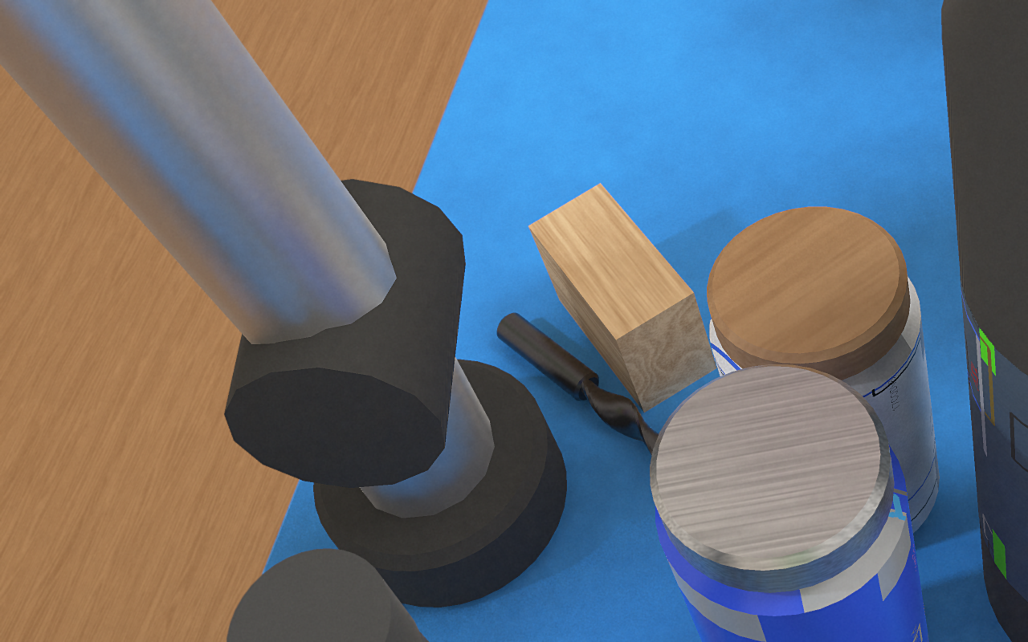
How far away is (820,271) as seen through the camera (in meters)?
0.41

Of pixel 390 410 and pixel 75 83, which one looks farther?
pixel 390 410

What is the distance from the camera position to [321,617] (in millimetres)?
252

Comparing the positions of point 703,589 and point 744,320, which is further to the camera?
point 744,320

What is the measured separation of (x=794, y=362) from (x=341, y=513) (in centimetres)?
18.2

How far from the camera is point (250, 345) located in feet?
1.42

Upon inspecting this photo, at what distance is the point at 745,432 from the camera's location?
348 mm

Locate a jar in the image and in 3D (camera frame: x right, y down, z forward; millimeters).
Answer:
[786, 512], at (61, 43, 333)

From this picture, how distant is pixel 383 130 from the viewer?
1.99 meters

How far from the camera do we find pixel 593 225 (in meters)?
0.54

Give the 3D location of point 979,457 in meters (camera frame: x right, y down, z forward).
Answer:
(0.124, 0.037, 0.395)

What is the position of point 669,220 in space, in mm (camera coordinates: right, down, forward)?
(62, -40, 593)

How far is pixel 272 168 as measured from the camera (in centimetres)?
38.4

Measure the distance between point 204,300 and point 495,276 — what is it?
53.01 inches

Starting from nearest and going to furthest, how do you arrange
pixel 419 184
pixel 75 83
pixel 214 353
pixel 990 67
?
1. pixel 990 67
2. pixel 75 83
3. pixel 419 184
4. pixel 214 353

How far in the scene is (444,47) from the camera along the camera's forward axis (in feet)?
6.75

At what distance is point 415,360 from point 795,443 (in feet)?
0.41

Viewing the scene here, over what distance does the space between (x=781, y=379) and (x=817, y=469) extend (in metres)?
0.03
